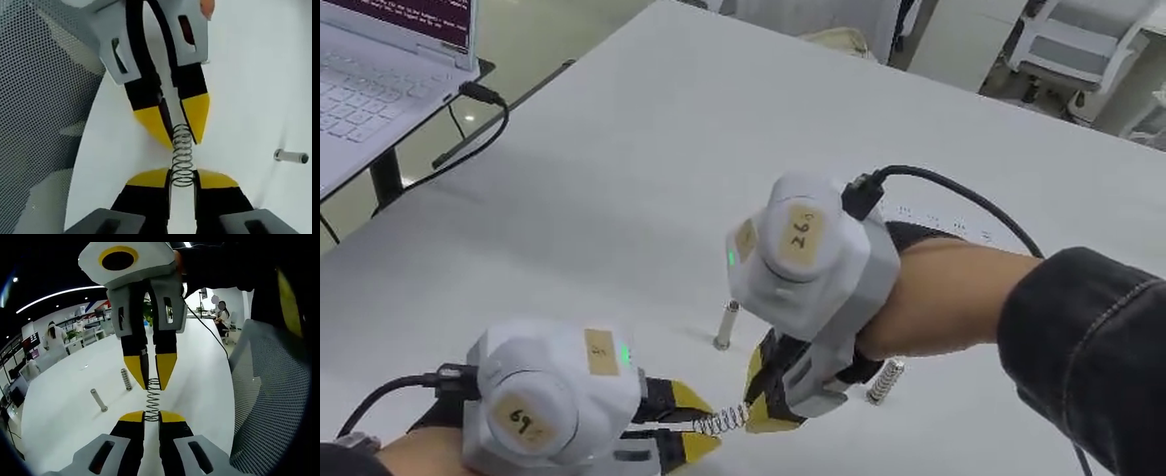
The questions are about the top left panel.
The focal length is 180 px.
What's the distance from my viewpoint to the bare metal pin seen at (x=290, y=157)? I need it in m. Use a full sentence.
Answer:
The picture puts the bare metal pin seen at (x=290, y=157) at a depth of 0.151 m.
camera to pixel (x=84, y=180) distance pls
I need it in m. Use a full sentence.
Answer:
Pixel (x=84, y=180) appears at a camera distance of 0.222 m.
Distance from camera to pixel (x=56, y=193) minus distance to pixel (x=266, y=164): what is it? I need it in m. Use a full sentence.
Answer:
The extra depth of pixel (x=56, y=193) over pixel (x=266, y=164) is 0.053 m.
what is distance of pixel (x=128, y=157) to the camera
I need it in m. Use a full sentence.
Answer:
Pixel (x=128, y=157) sits 0.216 m from the camera.
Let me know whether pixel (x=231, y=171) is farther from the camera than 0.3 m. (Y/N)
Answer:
N
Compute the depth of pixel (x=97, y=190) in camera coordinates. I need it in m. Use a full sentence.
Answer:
Pixel (x=97, y=190) appears at a camera distance of 0.218 m.
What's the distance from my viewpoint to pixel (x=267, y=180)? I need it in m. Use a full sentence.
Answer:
The estimated depth of pixel (x=267, y=180) from the camera is 0.185 m.
